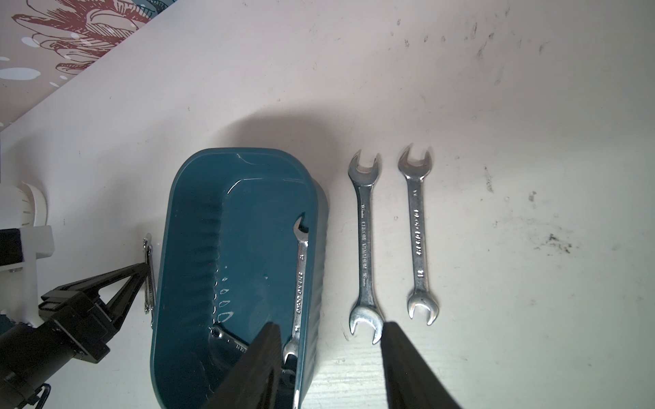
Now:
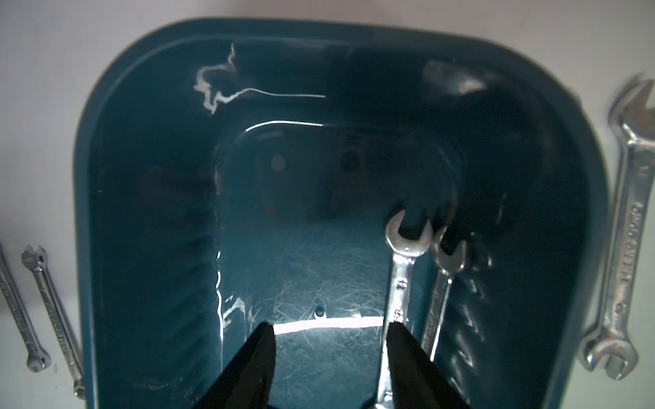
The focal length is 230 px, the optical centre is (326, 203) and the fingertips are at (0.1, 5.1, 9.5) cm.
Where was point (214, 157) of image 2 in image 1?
[221, 196]
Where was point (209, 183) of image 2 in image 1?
[219, 206]
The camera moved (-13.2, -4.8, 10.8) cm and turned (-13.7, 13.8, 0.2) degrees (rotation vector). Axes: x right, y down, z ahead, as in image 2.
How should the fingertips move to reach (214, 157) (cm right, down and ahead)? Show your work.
Same point in image 1: (221, 196)
Lens distortion: small
Corrected for the turn = (221, 196) rotated by (13.7, -13.8, -0.2) degrees = (137, 134)
Shift in x = 137 − 214 = -77 px
Pixels from centre = 137 − 326 = -189 px
Depth = (focal length × move right − pixels from centre × move ahead) ÷ shift = (230 × (-13.2) − (-189) × 10.8) ÷ (-77) = (-3036 − (-2041.2)) ÷ (-77) = -994.8 ÷ (-77) = 12.9 cm
Right of the camera ≈ -6.4 cm
Down from the camera ≈ -2.4 cm
From the fingertips = (right, down, depth) − fingertips = (-6.4, -2.4, 12.9) − (0.1, 5.1, 9.5) = (-6.5, -7.5, 3.4) cm
Between the fingers? no
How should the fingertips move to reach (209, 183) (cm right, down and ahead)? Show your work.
Same point in image 1: (219, 206)
Lens distortion: small
Corrected for the turn = (219, 206) rotated by (13.7, -13.8, -0.2) degrees = (137, 146)
Shift in x = 137 − 209 = -72 px
Pixels from centre = 137 − 326 = -189 px
Depth = (focal length × move right − pixels from centre × move ahead) ÷ shift = (230 × (-13.2) − (-189) × 10.8) ÷ (-72) = (-3036 − (-2041.2)) ÷ (-72) = -994.8 ÷ (-72) = 13.8 cm
Right of the camera = (x − centre x) × depth ÷ focal length = (209 − 326) × 13.8 ÷ 230 = -7.0 cm
Down from the camera = (y − centre y) × depth ÷ focal length = (183 − 203) × 13.8 ÷ 230 = -1.2 cm
From the fingertips = (right, down, depth) − fingertips = (-7.0, -1.2, 13.8) − (0.1, 5.1, 9.5) = (-7.1, -6.3, 4.3) cm
Between the fingers? no
